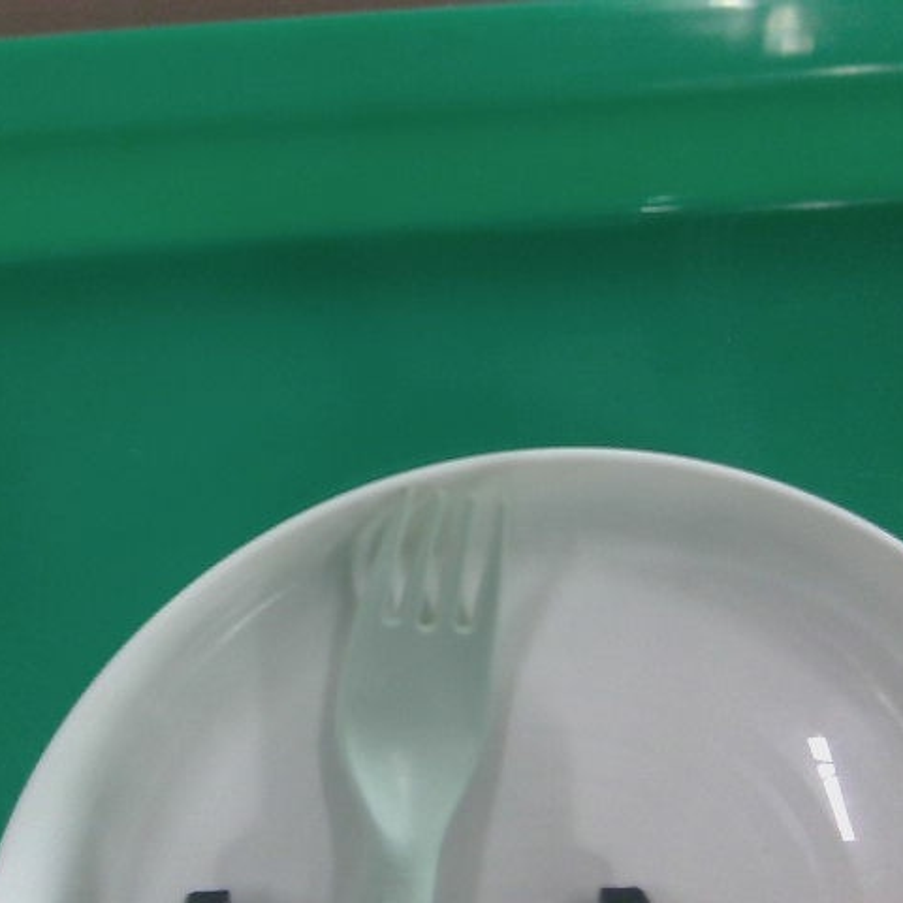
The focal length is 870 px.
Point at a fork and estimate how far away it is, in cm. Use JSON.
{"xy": [412, 697], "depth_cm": 15.2}
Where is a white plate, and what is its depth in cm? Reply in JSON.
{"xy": [725, 653], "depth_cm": 15.4}
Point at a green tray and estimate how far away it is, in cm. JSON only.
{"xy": [108, 300], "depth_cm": 15.6}
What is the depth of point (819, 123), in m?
0.135
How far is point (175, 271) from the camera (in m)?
0.156
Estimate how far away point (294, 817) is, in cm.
15.3
